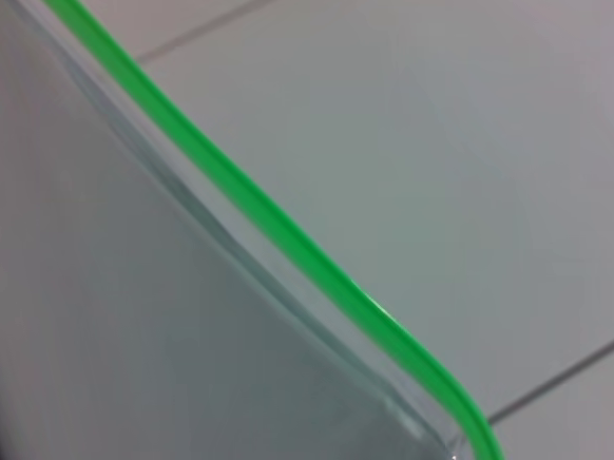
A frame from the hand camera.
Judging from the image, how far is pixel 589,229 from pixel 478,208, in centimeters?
6.7

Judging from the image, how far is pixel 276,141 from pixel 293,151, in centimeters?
1.3

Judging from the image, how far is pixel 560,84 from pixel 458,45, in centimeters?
7.2

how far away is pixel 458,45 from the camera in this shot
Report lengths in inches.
17.0

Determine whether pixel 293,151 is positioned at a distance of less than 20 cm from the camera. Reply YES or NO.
NO

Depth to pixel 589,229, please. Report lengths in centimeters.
38.4

